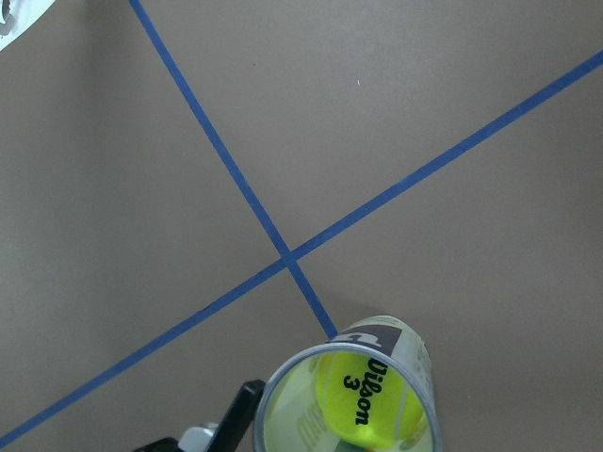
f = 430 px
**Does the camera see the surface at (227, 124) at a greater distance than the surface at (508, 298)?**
yes

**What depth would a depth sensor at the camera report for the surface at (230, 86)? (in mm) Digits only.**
441

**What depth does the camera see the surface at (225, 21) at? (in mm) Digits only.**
450

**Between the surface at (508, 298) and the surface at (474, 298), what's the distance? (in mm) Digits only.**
26

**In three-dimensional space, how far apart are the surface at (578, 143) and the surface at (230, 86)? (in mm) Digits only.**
321

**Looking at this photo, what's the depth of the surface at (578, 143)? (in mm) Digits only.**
361

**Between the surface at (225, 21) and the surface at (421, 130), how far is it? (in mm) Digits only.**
233

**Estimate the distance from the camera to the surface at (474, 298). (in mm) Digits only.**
365

